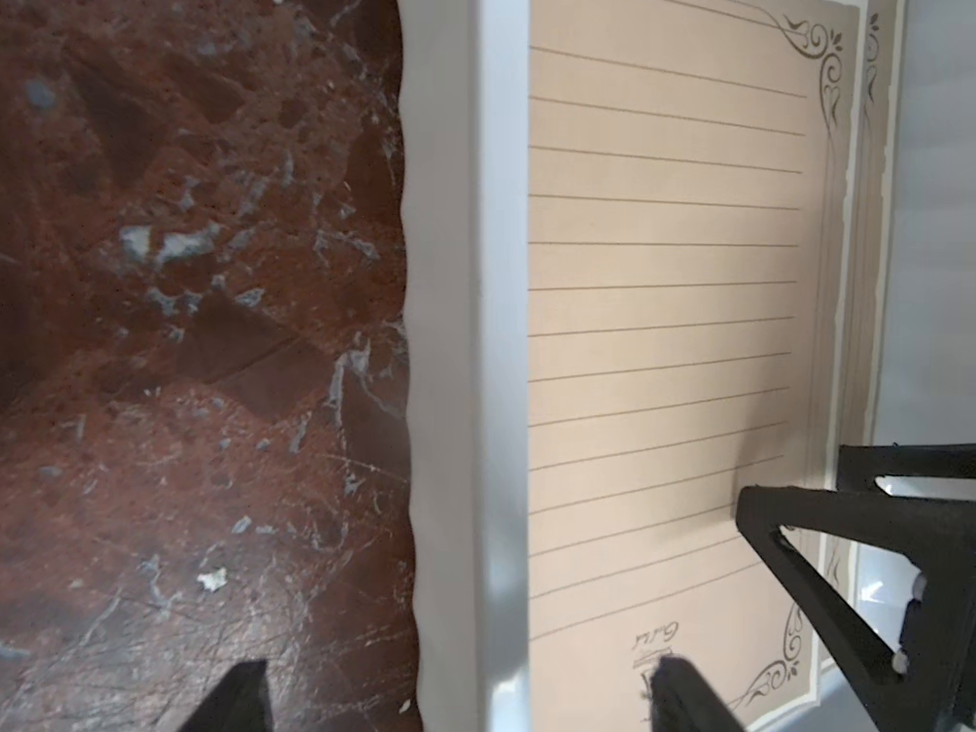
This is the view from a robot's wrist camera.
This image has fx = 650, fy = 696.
how far in front of the tool tip is the paper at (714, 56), along the approach
(Unit: metres) Roughly is fine. -> 0.16m
Is the target, the paper, left or right of where the fingers are? -> right
Homework: given the wrist camera view, must the robot's hand move up or down to point directly at the paper? -> up
